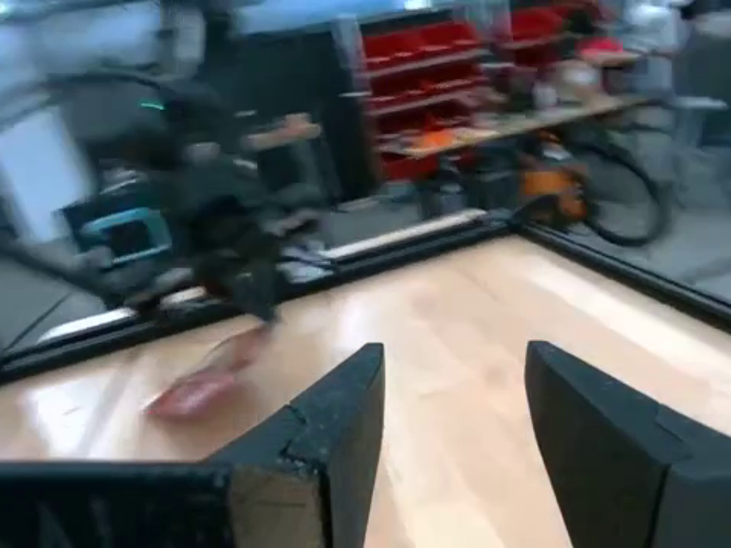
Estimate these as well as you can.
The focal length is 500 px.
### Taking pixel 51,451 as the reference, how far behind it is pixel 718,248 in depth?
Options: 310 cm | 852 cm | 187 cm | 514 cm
187 cm

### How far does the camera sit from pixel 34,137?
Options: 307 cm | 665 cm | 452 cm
452 cm

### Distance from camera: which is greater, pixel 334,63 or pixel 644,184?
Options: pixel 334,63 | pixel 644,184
pixel 334,63

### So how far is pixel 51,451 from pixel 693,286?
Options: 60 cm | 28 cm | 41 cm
60 cm

